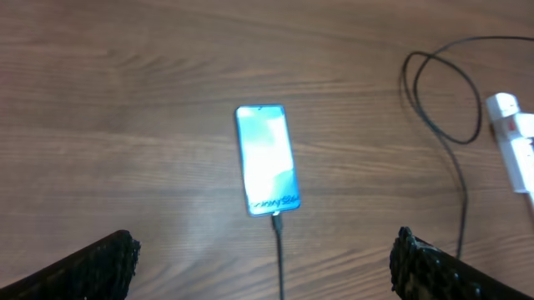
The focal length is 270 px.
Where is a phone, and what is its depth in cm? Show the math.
Position in the image: (269, 174)
Opposite edges: (258, 105), (275, 213)
Apparent span = sqrt((275 - 258)**2 + (213 - 105)**2) = 109 px
Real span ~ 15.9 cm
Distance = focal length * real span / apparent span = 270 * 15.9 / 109 = 39.4 cm
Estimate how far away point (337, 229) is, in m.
0.401
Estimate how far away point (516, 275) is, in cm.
48.0
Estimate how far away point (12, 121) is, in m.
0.317
